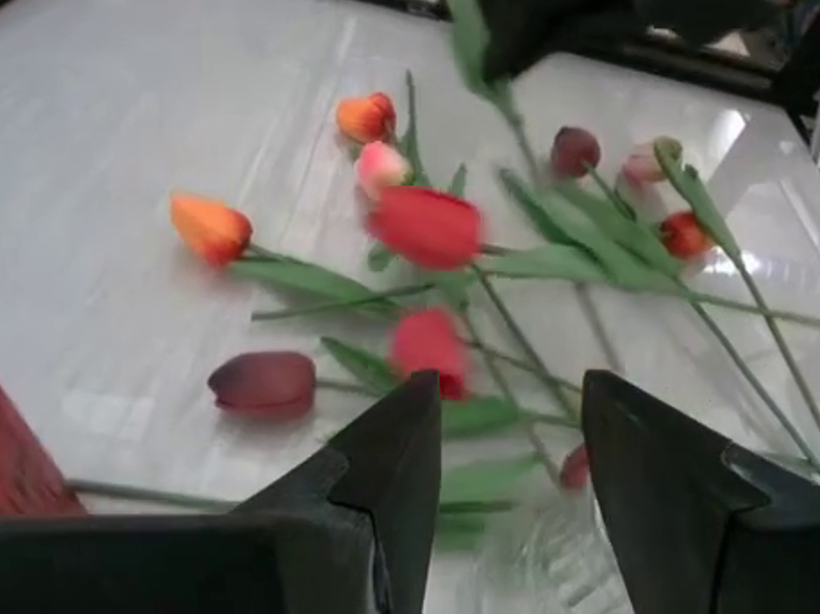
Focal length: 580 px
Operator: need width of the flower at (x=213, y=227)
Answer in centimeters. Leave out the unit.
Robot: 2.8
Operator: Tell me the distance from the viewpoint to the stem at (x=749, y=281). Answer in centimeters. Leave out the unit.
Robot: 41.7
Operator: What is the distance between the camera and the flower at (x=213, y=227)? Answer in centimeters. Leave out the unit.
Robot: 30.4
Operator: What size is the flower at (x=213, y=227) along its longest edge? Answer in centimeters. Leave out the unit.
Robot: 4.4
